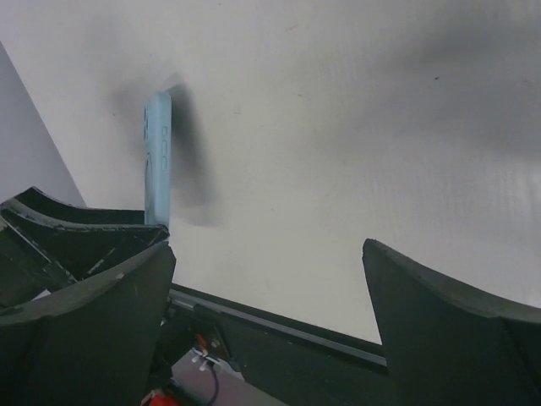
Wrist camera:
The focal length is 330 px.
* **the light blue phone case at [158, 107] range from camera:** 28.4 cm
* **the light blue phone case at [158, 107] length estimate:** 11.4 cm
